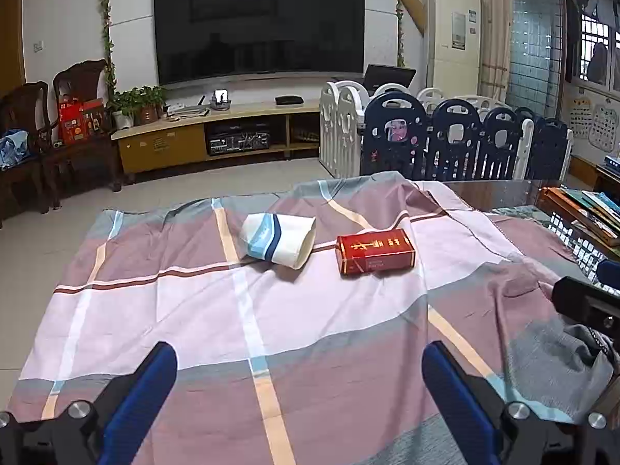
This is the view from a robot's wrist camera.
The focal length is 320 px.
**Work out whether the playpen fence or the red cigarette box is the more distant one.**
the playpen fence

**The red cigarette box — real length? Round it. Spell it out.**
four inches

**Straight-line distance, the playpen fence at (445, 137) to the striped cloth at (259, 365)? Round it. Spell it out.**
sixty-five inches

